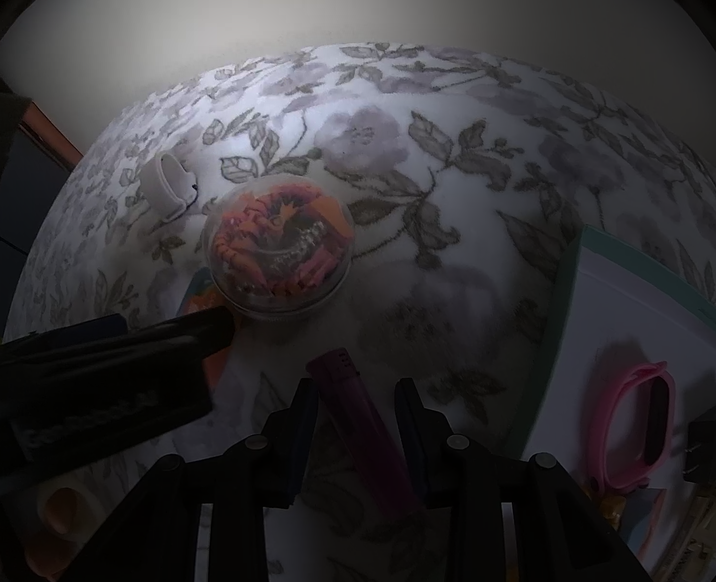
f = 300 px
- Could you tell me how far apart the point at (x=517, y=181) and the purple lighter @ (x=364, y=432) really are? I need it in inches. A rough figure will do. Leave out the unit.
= 6
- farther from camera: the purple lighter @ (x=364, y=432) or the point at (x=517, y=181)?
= point at (x=517, y=181)
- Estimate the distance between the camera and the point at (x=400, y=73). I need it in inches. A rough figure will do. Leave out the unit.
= 8
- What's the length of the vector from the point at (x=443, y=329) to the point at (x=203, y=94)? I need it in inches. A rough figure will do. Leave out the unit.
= 16
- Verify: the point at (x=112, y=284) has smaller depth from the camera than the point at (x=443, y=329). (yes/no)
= No.
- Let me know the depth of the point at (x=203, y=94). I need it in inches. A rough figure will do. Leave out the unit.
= 12
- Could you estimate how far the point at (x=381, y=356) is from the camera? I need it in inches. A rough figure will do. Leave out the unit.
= 5
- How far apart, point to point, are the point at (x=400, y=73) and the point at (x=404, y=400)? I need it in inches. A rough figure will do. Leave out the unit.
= 10
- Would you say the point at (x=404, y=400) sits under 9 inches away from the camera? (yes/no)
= Yes.
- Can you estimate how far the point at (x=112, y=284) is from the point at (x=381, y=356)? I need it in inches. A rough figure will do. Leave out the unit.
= 9
